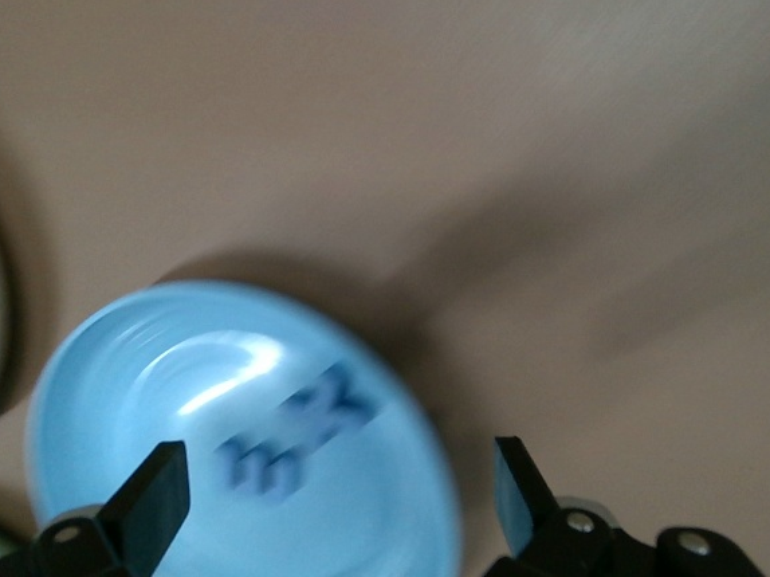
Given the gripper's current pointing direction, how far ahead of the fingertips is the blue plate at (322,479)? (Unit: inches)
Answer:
2.3 inches
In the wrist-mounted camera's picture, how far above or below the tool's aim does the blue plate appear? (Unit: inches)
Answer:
1.8 inches down
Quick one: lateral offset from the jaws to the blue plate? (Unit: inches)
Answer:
0.5 inches left
